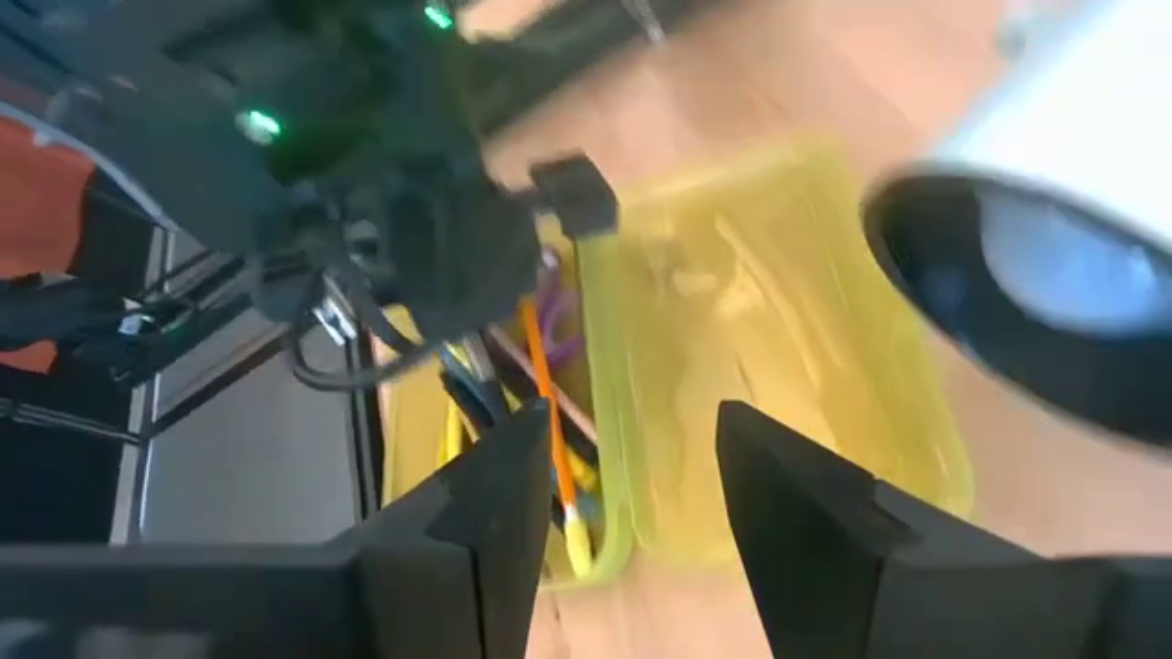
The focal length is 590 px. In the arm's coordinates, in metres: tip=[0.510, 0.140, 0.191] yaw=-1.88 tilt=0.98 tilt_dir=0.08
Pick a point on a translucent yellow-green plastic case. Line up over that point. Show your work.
Translucent yellow-green plastic case: pixel (742, 308)
Going straight down, the gripper lands at: (823, 559)
Gap right in the image: about -0.016 m
Gap up in the image: about 0.125 m
Image right, in the arm's axes = (cos(yaw), sin(yaw)) = (cos(-1.88), sin(-1.88)) = (-0.304, -0.953)
Image up, in the arm's axes = (-sin(yaw), cos(yaw)) = (0.953, -0.304)
Move = gap right * image right + gap up * image up = -0.016 * (-0.304, -0.953) + 0.125 * (0.953, -0.304) = (0.124, -0.023) m
Target = tip + move = (0.510, 0.140) + (0.124, -0.023) = (0.634, 0.117) m
Distance to move = sqrt(0.124^2 + (-0.023)^2) = 0.126 m
Lined up already (within 0.02 m)? 0.126 >= 0.02, so no
